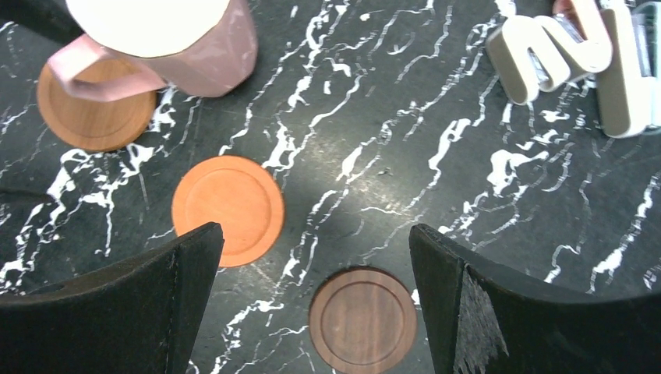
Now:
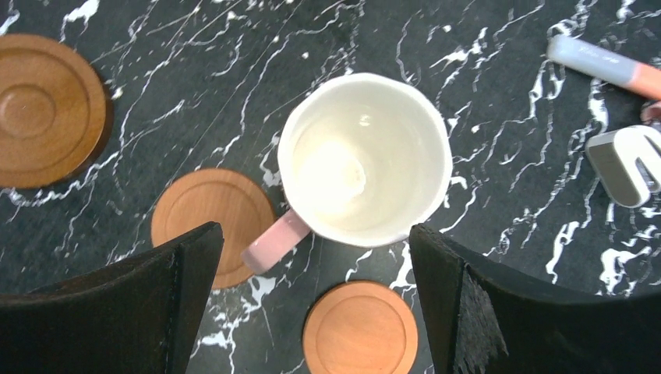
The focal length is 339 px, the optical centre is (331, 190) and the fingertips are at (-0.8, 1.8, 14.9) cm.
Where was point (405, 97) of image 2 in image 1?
out of view
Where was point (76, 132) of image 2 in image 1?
out of view
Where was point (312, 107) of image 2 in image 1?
out of view
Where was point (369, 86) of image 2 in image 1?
out of view
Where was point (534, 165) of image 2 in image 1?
[426, 58]
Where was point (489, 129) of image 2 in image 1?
[379, 18]
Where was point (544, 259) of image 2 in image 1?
[427, 154]
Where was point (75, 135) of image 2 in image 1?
out of view
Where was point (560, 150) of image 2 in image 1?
[457, 44]
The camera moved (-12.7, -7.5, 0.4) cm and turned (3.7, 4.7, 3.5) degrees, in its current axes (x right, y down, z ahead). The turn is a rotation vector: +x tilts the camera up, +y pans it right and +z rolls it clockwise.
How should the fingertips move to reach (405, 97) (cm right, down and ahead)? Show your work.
Same point in image 1: out of view, so can't triangulate
Estimated depth: about 16.5 cm
Right of the camera = (x - centre x) * depth / focal length = (405 - 331) * 16.5 / 339 = 3.6 cm
Down from the camera = (y - centre y) * depth / focal length = (97 - 190) * 16.5 / 339 = -4.5 cm
From the fingertips = (right, down, depth) - fingertips = (3.6, -4.5, 16.5) - (-0.8, 1.8, 14.9) = (4.4, -6.3, 1.6) cm
Would closing now pinch that exact spot? no
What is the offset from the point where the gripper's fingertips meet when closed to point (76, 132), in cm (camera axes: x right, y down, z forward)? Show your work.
Same point in image 1: out of view, so can't triangulate
Estimated depth: about 24.0 cm
Right of the camera: about -18.3 cm
Down from the camera: about -4.1 cm
From the fingertips = (right, down, depth) - fingertips = (-18.3, -4.1, 24.0) - (-0.8, 1.8, 14.9) = (-17.5, -5.9, 9.1) cm
Would closing now pinch that exact spot? no
